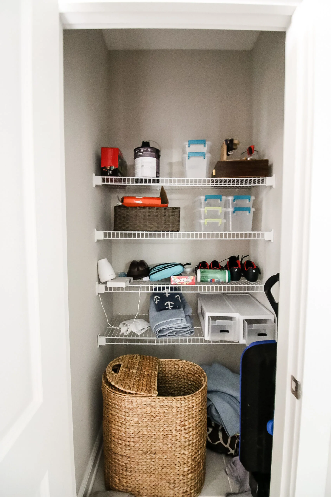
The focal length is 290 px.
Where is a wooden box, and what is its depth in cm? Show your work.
Pixel: (242, 169)
Edges: (214, 170), (268, 167)
Size in the image = sqrt((268 - 214)^2 + (170 - 167)^2) = 54 px
Physical size: about 32.6 cm
Depth = focal length * physical size / size in the image = 290 * 32.6 / 54 = 175.1 cm
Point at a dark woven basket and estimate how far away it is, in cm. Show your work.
Pixel: (146, 218)
Edges: (114, 218), (178, 219)
Size in the image = sqrt((178 - 114)^2 + (219 - 218)^2) = 64 px
Physical size: about 39.8 cm
Depth = focal length * physical size / size in the image = 290 * 39.8 / 64 = 180.3 cm
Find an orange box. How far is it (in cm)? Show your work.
Pixel: (147, 201)
Edges: (121, 202), (167, 199)
Size in the image = sqrt((167 - 121)^2 + (202 - 199)^2) = 46 px
Physical size: about 28.0 cm
Depth = focal length * physical size / size in the image = 290 * 28.0 / 46 = 176.5 cm
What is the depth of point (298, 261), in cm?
97.8
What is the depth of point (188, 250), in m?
2.15
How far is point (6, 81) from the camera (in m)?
0.77
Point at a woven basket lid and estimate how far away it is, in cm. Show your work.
Pixel: (134, 374)
Edges: (106, 368), (156, 379)
Size in the image = sqrt((156 - 106)^2 + (379 - 368)^2) = 51 px
Physical size: about 29.1 cm
Depth = focal length * physical size / size in the image = 290 * 29.1 / 51 = 165.5 cm
